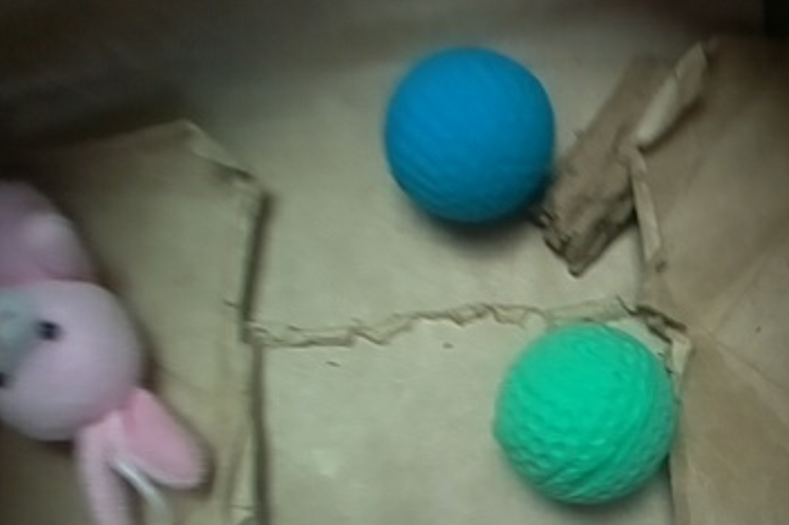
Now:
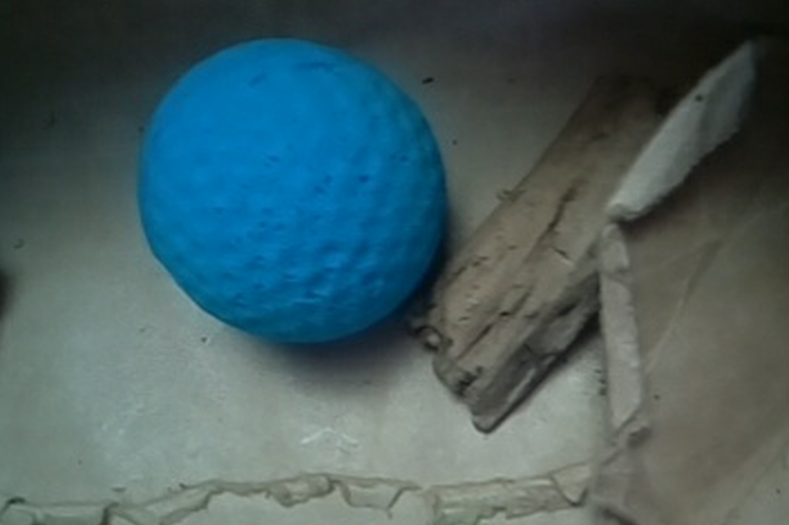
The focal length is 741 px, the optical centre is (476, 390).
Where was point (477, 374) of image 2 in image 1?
[573, 236]
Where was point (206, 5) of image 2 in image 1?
[389, 22]
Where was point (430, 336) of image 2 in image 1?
[541, 217]
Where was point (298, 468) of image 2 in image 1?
[465, 301]
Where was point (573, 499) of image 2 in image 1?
[631, 309]
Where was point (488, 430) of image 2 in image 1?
[578, 274]
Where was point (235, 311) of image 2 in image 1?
[447, 197]
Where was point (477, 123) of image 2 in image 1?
[559, 90]
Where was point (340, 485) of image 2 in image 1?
[492, 310]
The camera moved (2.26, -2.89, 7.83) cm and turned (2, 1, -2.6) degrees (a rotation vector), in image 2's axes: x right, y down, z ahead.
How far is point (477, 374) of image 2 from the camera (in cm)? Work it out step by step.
Same point in image 1: (573, 236)
Lens distortion: small
Without the rotation = (573, 236) rotated by (-2, -1, 2.6) degrees = (566, 267)
Shift in y = 267 - 374 = -107 px
Pixels from centre = 267 - 390 = -123 px
Depth = (focal length × move down - pixels from centre × move ahead) / shift = (741 × (-2.89) - (-123) × 7.83) / (-107) = (-2141.49 - (-963.09)) / (-107) = -1178.4 / (-107) = 11.0 cm
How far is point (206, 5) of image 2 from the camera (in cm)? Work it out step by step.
Same point in image 1: (389, 22)
Lens distortion: too large to triangulate
Depth by eye ≈ 11.9 cm
